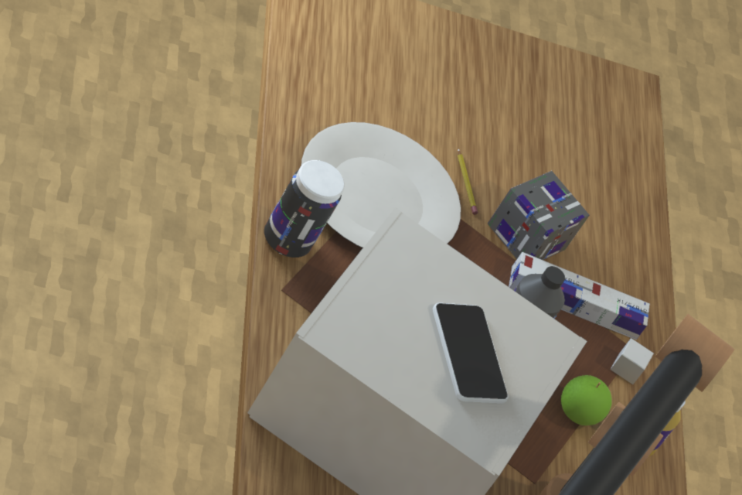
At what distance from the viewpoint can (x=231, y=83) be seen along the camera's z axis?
5.211m

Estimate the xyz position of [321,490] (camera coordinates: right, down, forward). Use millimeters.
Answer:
(-64, 311, 3448)

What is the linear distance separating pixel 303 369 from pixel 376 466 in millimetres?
161

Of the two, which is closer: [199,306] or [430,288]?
[430,288]

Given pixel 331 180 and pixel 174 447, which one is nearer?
pixel 331 180

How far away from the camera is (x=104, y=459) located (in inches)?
178.68

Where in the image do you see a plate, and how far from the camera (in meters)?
(385, 181), 3.832 meters

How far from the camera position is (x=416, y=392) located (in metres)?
3.370

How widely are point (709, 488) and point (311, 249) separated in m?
1.586

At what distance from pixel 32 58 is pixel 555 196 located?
1537 mm

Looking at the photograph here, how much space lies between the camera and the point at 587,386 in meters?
3.654

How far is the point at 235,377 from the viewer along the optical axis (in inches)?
187.36

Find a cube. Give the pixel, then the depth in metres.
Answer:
[631,361], 3.752 metres

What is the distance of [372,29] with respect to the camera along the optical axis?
4.029m

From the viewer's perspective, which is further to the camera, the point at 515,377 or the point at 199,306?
the point at 199,306

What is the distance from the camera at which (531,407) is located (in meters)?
3.430

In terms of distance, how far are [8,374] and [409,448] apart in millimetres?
1366

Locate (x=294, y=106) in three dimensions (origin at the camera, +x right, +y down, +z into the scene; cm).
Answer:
(-10.9, -20.2, 386.4)

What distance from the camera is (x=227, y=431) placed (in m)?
4.676
